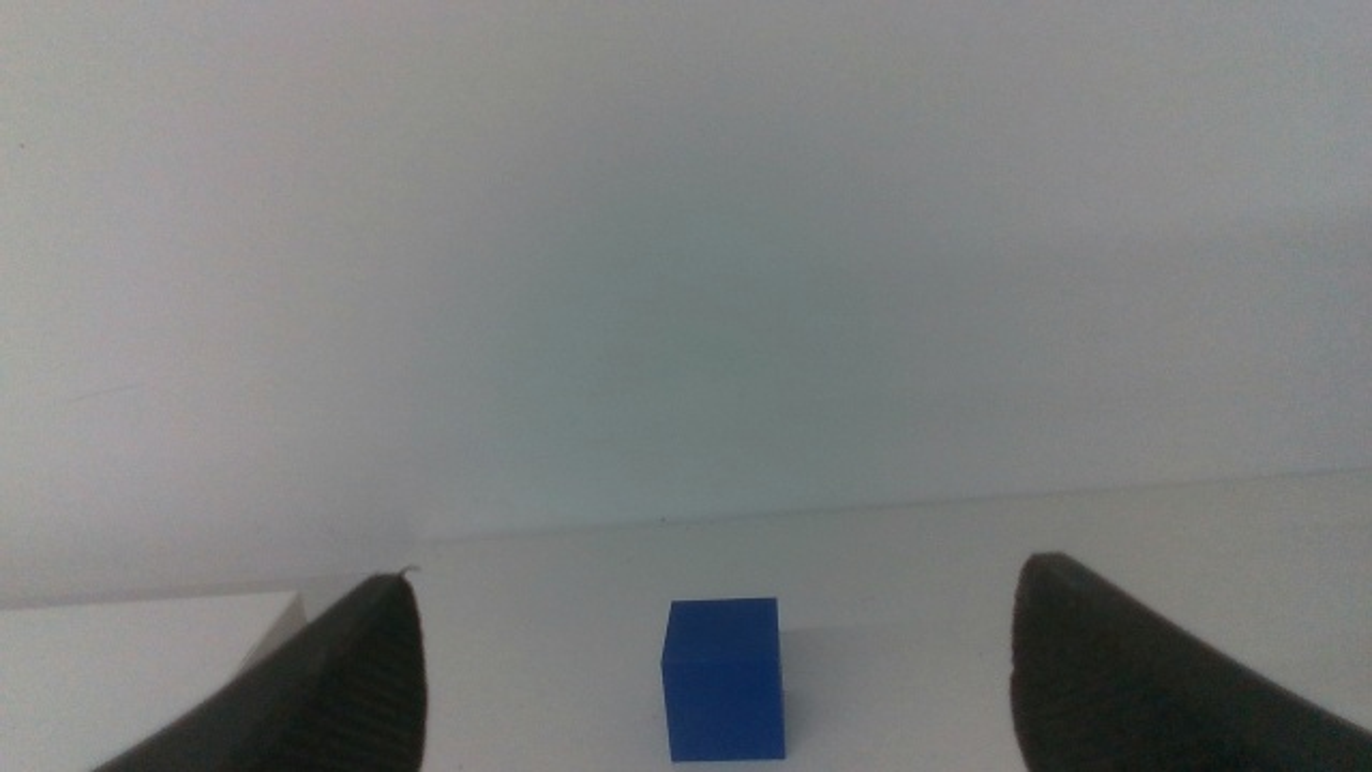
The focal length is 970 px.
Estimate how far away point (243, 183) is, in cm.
59.1
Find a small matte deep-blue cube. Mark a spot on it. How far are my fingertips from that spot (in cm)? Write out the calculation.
Where the fingertips would meet: pixel (717, 639), depth ≈ 11.9 cm
Small matte deep-blue cube: pixel (721, 676), depth ≈ 41.3 cm
Ahead = object depth - fingertip depth = 41.3 - 11.9 = 29.4 cm
Right of the fingertips ≈ 1.2 cm
Down from the fingertips ≈ 9.2 cm
Total distance = sqrt(ahead^2 + right^2 + down^2) = sqrt(29.4^2 + 1.2^2 + 9.2^2) = 30.8 cm
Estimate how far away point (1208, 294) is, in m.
0.614
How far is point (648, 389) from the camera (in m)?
0.633
